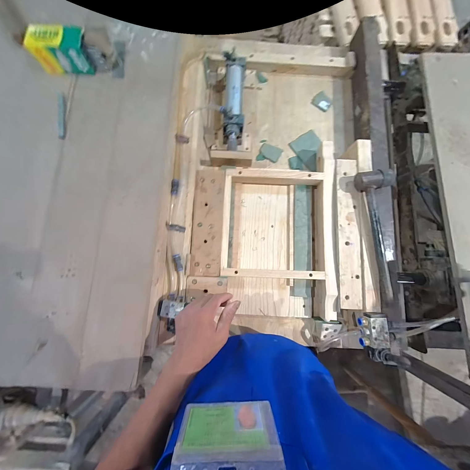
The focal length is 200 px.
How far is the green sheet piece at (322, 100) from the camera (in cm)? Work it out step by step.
Opposite edges: (315, 95), (329, 109)
Physical span ≈ 6.7 cm
Apparent span = √((329 − 315)² + (109 − 95)²) = 20 px
Depth = focal length × physical span ÷ apparent span = 200 × 6.7 ÷ 20 = 67.0 cm
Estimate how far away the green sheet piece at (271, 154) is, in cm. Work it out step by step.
Opposite edges: (259, 149), (280, 156)
Physical span ≈ 7.2 cm
Apparent span = √((280 − 259)² + (156 − 149)²) = 22 px
Depth = focal length × physical span ÷ apparent span = 200 × 7.2 ÷ 22 = 65.5 cm
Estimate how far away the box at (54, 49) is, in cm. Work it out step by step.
Opposite edges: (28, 26), (95, 74)
Physical span ≈ 18.9 cm
Apparent span = √((95 − 28)² + (74 − 26)²) = 82 px
Depth = focal length × physical span ÷ apparent span = 200 × 18.9 ÷ 82 = 46.1 cm
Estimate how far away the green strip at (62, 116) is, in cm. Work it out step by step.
Opposite edges: (62, 93), (62, 139)
Physical span ≈ 10.9 cm
Apparent span = 139 − 93 = 46 px
Depth = focal length × physical span ÷ apparent span = 200 × 10.9 ÷ 46 = 47.4 cm
